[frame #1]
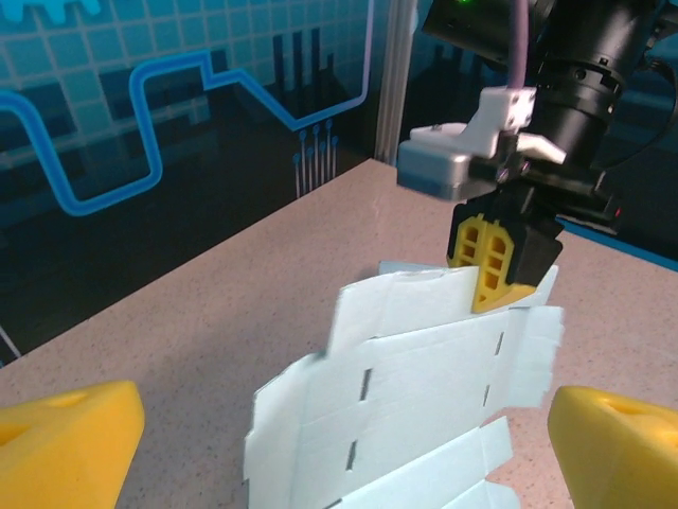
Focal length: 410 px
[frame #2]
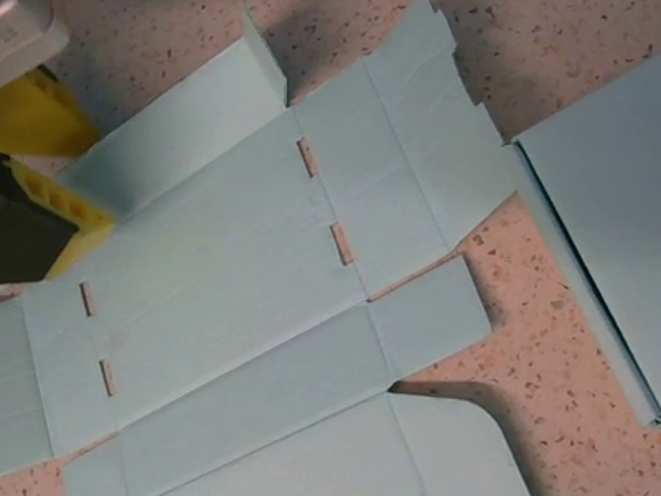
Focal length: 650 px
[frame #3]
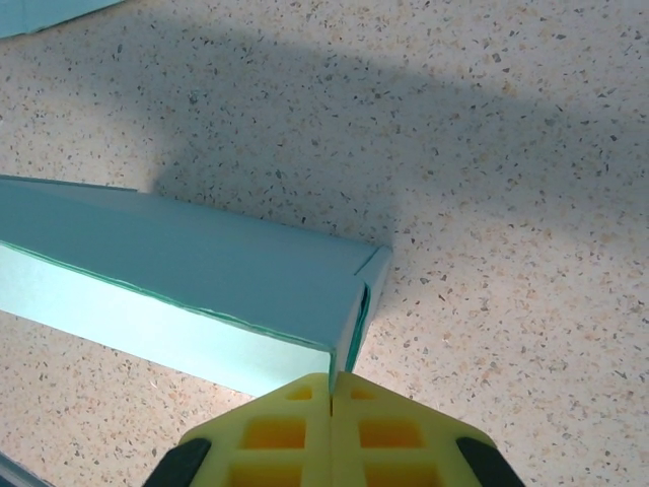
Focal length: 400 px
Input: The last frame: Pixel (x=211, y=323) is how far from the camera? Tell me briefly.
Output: 4.1 inches or so.
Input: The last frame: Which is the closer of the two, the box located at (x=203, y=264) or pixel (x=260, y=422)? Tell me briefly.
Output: pixel (x=260, y=422)
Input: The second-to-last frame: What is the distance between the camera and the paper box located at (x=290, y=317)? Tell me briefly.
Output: 11.3 inches from the camera.
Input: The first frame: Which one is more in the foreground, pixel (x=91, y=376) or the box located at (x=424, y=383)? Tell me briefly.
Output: the box located at (x=424, y=383)
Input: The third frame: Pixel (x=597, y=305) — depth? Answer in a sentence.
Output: Its depth is about 7.1 inches.
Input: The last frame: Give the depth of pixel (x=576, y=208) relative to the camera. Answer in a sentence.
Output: That's 7.2 inches.
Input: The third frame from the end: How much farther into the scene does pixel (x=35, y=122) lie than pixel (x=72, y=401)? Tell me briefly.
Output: Close to 13.4 inches.
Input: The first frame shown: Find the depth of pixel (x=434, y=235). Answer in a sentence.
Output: It's 28.8 inches away.
